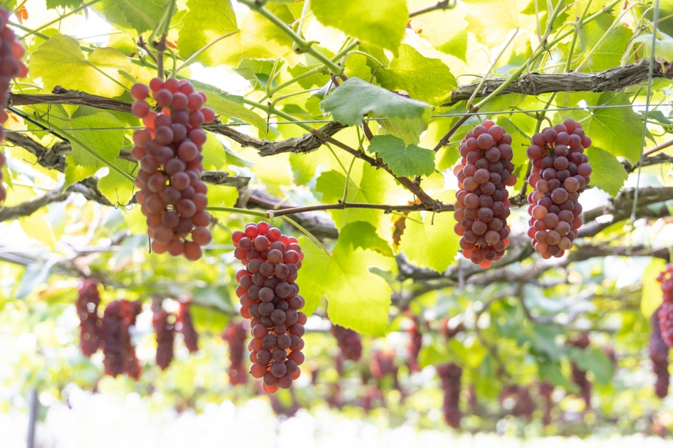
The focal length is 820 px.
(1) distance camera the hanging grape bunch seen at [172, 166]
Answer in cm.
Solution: 90.7
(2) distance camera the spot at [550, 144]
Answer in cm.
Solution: 119.3
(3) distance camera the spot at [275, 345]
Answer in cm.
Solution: 110.8
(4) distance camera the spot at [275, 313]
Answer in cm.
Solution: 111.2
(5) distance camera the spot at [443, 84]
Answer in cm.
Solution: 124.6
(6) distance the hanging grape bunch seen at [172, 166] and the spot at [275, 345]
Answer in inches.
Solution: 12.5
